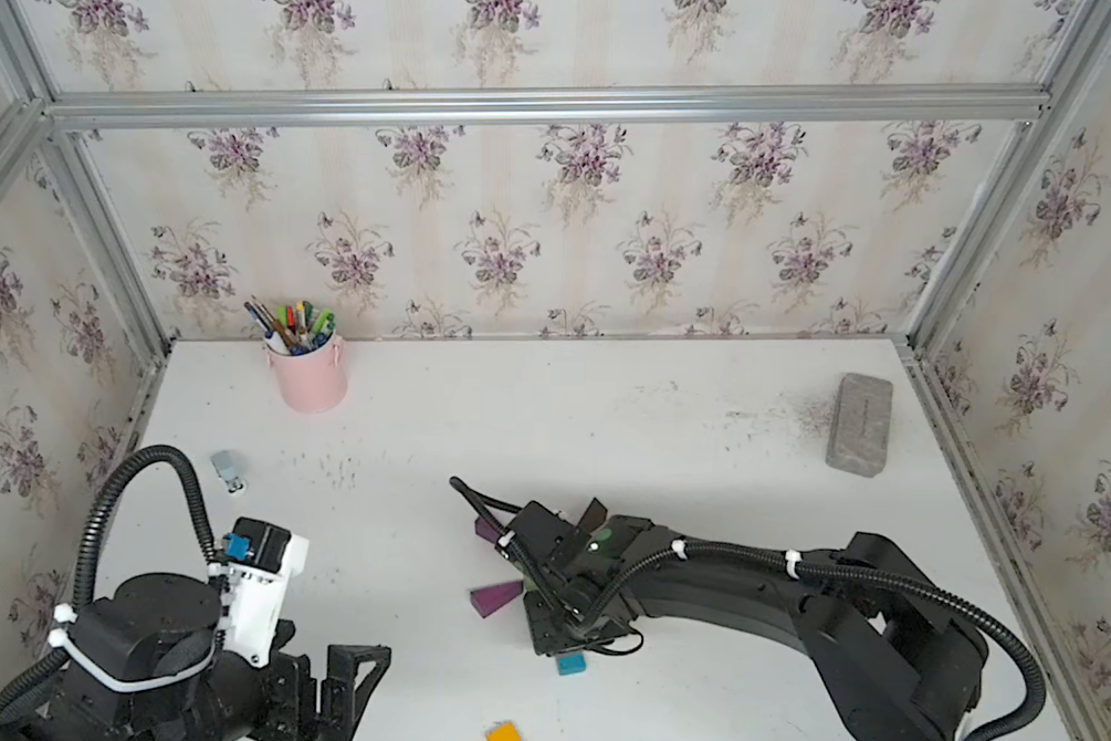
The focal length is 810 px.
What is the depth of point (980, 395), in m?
1.168
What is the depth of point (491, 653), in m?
0.945
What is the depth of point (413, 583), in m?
0.965
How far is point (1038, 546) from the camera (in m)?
1.034
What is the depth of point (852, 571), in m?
0.542
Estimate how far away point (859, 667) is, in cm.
48.5
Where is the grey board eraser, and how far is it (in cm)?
(861, 413), 110.4 cm
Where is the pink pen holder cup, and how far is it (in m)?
(310, 392), 1.129 m
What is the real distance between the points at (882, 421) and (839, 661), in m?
0.690
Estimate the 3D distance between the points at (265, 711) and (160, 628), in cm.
13.7
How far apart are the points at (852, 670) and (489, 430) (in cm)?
68.7
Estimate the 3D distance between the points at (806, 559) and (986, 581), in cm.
59.4
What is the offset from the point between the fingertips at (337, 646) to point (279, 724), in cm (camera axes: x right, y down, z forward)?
-1.6, 2.3, -10.0
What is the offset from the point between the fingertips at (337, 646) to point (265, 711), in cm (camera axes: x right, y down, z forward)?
-2.4, 1.4, -10.1
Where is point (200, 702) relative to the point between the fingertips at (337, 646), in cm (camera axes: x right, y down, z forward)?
-5.0, -0.6, -14.3
